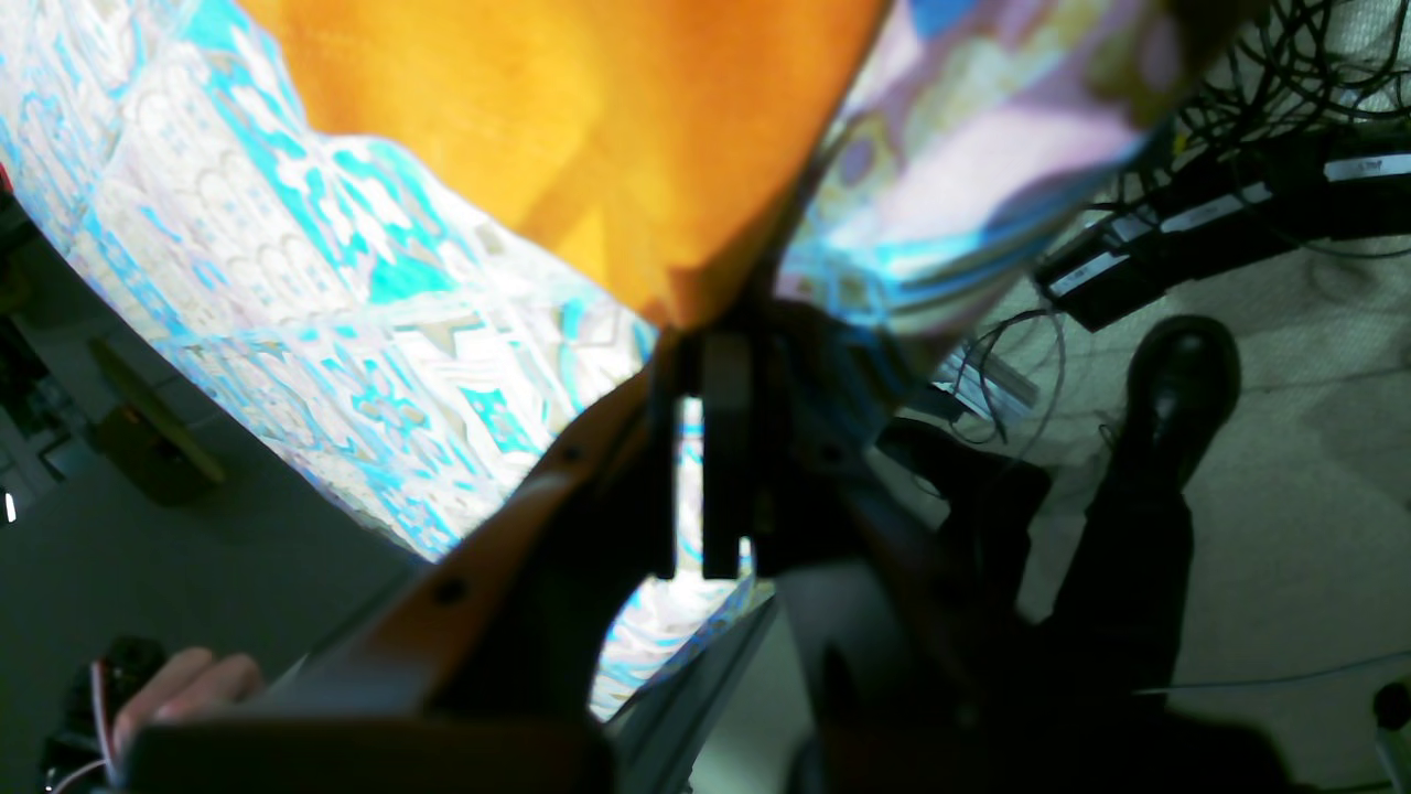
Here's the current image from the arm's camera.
Query: Which is closest to the camera between the black shoe at (1183, 373) and the orange cloth at (614, 117)?
Result: Between the black shoe at (1183, 373) and the orange cloth at (614, 117), the one closer to the camera is the orange cloth.
Query: What's the real length of the black shoe at (1183, 373), longest dimension?
Result: The estimate for the length of the black shoe at (1183, 373) is 202 millimeters.
Query: Straight-line distance, the black shoe at (1183, 373) to the orange cloth at (614, 117)?
Result: The distance from the black shoe at (1183, 373) to the orange cloth at (614, 117) is 856 millimeters.
